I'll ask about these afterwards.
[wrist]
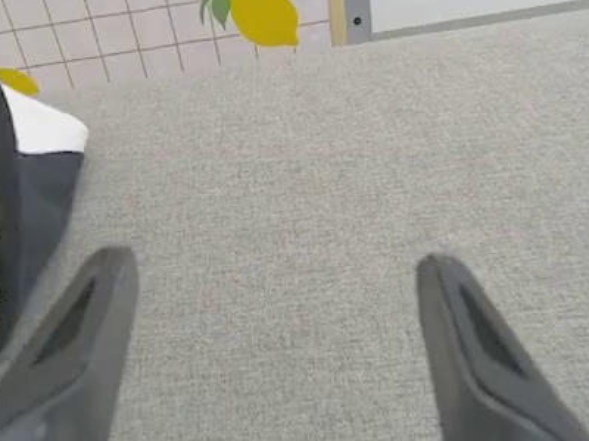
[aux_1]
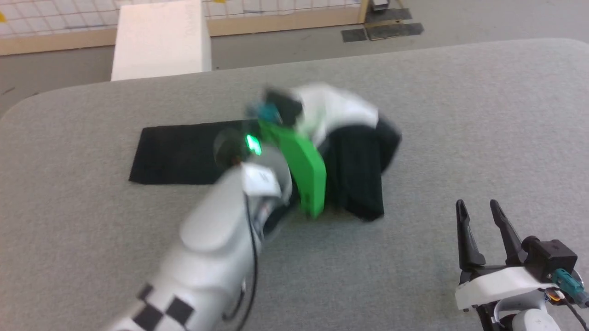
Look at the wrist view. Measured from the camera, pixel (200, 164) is 0.300 m away.
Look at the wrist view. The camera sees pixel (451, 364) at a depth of 0.090 m.
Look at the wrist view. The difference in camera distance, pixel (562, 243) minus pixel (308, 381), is 0.036 m.
